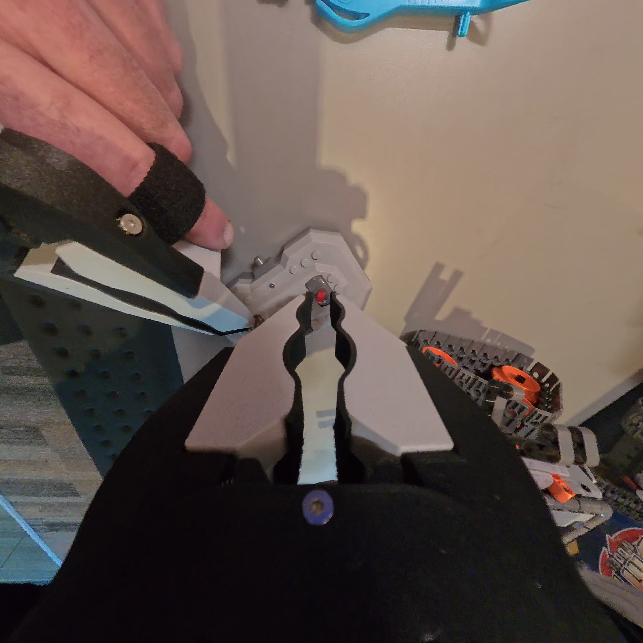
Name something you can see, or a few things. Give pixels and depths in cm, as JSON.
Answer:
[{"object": "red stud", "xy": [320, 295], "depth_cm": 16.2}]

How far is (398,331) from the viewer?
0.231 m

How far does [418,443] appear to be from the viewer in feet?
0.211

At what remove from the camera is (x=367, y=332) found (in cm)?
10.2

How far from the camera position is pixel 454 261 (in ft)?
0.658

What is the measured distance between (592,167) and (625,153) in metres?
0.019

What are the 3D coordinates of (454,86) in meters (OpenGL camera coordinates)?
(0.074, 0.130, -0.149)

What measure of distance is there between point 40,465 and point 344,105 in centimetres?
228.6

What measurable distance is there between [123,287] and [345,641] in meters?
0.120

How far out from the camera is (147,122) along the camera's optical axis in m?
0.094

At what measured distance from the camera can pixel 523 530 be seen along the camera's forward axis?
5.0 centimetres

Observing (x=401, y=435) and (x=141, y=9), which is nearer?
(x=401, y=435)

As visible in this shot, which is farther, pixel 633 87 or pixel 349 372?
pixel 633 87

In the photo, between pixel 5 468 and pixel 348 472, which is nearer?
pixel 348 472

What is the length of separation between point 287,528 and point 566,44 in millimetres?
246

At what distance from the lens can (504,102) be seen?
6.05 inches

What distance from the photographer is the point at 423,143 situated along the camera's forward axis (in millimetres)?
162

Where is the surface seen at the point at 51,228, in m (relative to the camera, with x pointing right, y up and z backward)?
(-0.073, 0.025, -0.073)
